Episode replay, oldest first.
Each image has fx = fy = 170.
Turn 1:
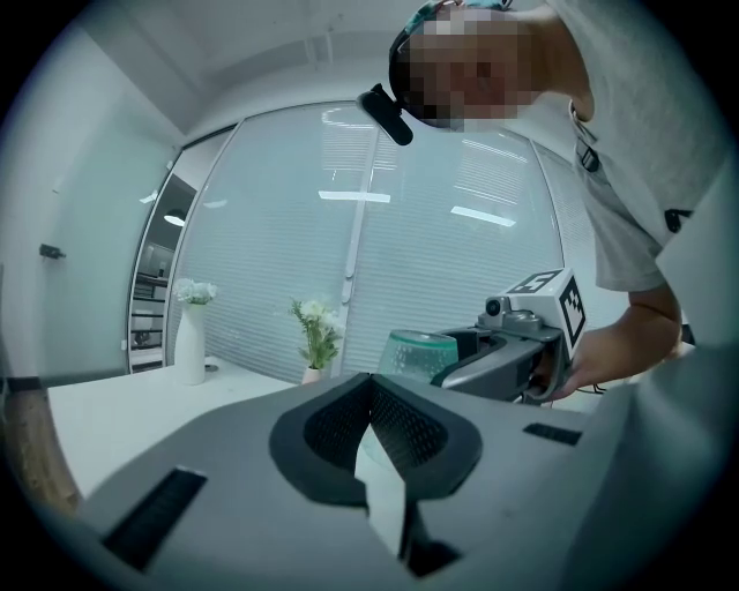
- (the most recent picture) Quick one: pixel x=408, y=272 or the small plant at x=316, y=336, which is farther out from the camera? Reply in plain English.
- Pixel x=408, y=272 is farther.
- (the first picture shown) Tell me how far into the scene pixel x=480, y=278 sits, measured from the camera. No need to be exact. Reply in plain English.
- Roughly 65 cm.
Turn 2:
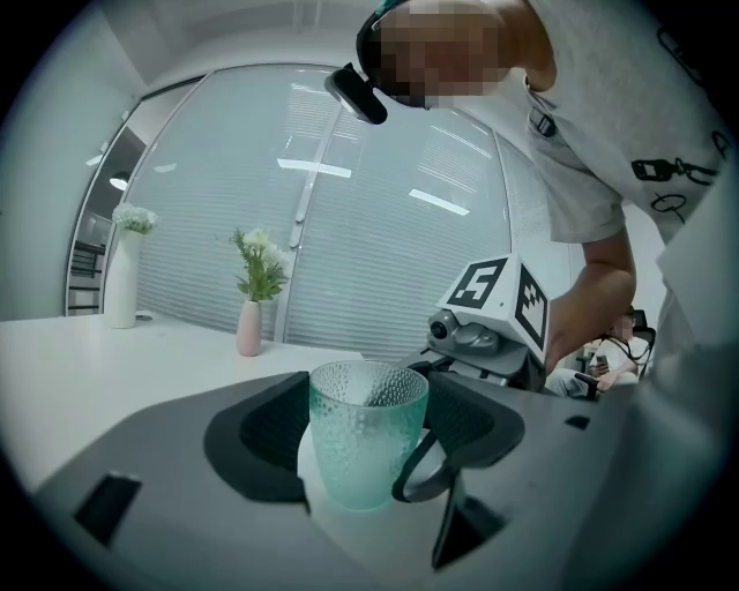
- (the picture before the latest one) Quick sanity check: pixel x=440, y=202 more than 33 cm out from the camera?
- yes
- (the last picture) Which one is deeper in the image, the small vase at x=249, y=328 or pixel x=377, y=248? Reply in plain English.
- Pixel x=377, y=248, I'd say.
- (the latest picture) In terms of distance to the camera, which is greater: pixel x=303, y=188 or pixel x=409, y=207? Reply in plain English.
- Pixel x=409, y=207.
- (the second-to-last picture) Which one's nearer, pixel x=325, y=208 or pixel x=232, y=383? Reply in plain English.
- Pretty sure it's pixel x=232, y=383.
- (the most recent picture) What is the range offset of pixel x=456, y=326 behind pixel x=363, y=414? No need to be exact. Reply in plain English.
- by 8 cm
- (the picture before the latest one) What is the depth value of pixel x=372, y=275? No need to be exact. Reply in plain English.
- 67 cm from the camera.
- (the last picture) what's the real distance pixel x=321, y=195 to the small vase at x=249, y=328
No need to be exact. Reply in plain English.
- I get 52 cm.
